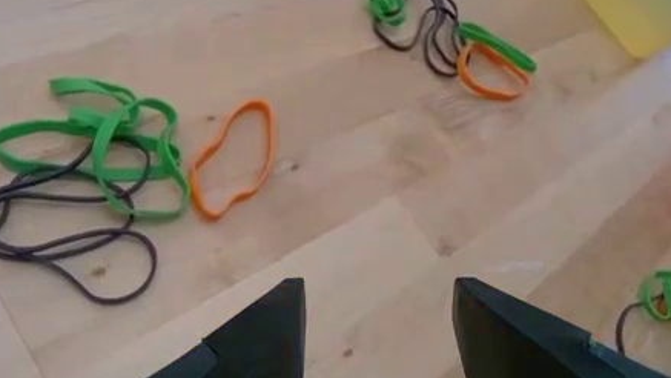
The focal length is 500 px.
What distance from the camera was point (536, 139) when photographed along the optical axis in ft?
1.217

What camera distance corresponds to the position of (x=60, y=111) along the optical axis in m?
0.234

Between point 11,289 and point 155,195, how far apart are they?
70 mm

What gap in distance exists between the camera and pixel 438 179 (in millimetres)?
312

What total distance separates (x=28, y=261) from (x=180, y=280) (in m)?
0.060

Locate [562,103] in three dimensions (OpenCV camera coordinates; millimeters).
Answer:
(184, -69, 407)

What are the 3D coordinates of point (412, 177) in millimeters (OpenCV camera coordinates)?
(46, -7, 303)

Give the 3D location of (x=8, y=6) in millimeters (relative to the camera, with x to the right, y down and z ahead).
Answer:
(-160, -89, 248)

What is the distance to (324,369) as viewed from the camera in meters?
0.226

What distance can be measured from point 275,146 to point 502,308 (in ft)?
0.662

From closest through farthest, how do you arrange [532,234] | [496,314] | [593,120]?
[496,314], [532,234], [593,120]

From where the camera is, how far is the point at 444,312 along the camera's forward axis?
0.878 feet

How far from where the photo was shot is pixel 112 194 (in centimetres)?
21.9

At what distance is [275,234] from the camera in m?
0.249

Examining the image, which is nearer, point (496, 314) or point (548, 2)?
point (496, 314)

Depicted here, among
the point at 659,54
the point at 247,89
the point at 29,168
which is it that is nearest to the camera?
the point at 29,168

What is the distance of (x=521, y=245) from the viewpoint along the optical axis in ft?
1.032

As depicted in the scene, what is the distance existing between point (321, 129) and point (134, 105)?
4.07 inches

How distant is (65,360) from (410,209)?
189mm

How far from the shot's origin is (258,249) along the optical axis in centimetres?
24.1

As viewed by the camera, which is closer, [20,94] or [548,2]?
[20,94]

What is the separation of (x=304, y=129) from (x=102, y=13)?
123 mm

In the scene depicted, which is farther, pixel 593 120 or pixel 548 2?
pixel 548 2
